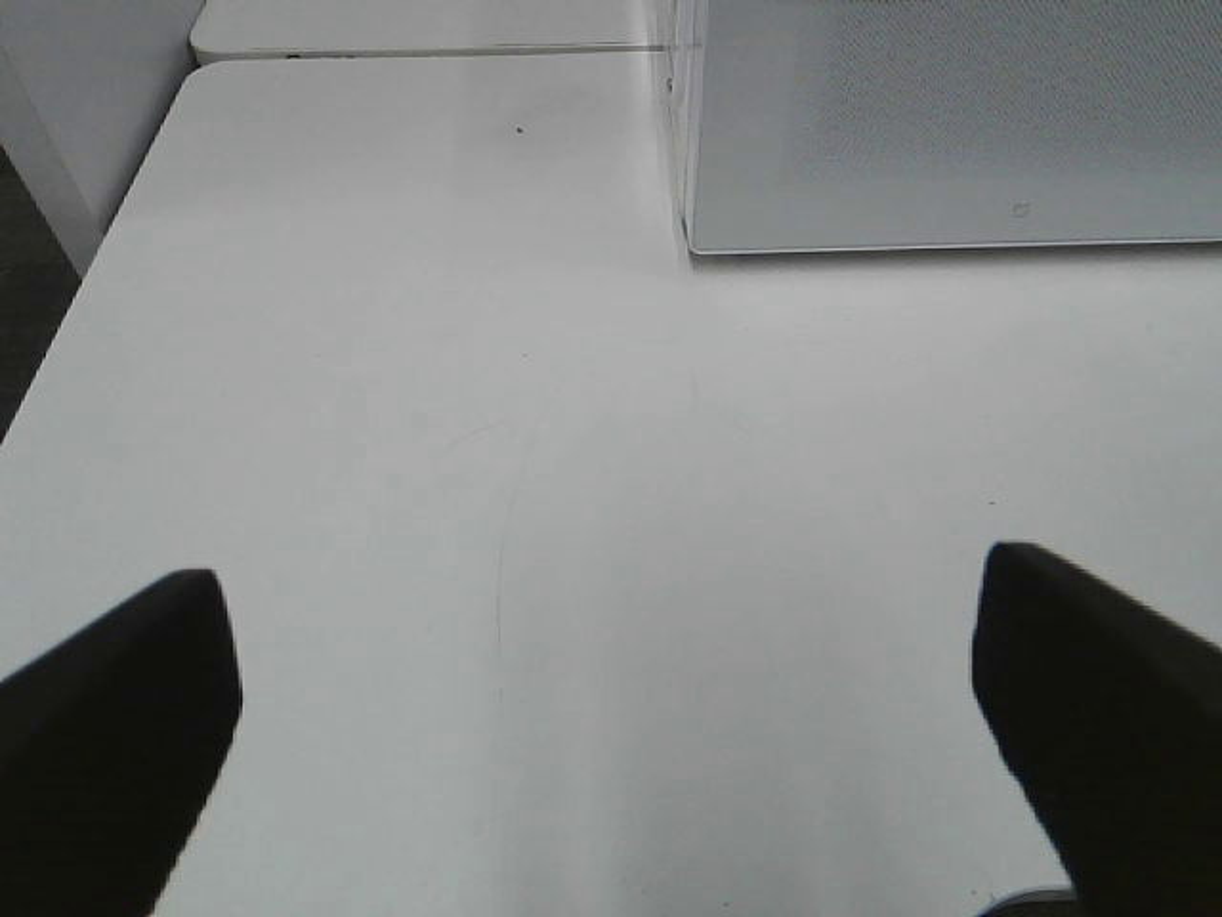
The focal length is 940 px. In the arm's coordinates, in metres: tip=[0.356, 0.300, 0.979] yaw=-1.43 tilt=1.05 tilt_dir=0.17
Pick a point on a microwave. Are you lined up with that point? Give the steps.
Microwave: pixel (837, 125)
Going straight down, the gripper lands: below the image
Offset right in the image: about 0.109 m
Offset up in the image: about 0.351 m
Image right, in the arm's axes = (cos(yaw), sin(yaw)) = (cos(-1.43), sin(-1.43)) = (0.140, -0.990)
Image up, in the arm's axes = (-sin(yaw), cos(yaw)) = (0.990, 0.140)
Move = offset right * image right + offset up * image up = 0.109 * (0.140, -0.990) + 0.351 * (0.990, 0.140) = (0.363, -0.059) m
Goal = tip + move = (0.356, 0.300) + (0.363, -0.059) = (0.719, 0.241) m
Distance to move = sqrt(0.363^2 + (-0.059)^2) = 0.368 m
Lined up (within 0.02 m)? 0.368 >= 0.02, so no
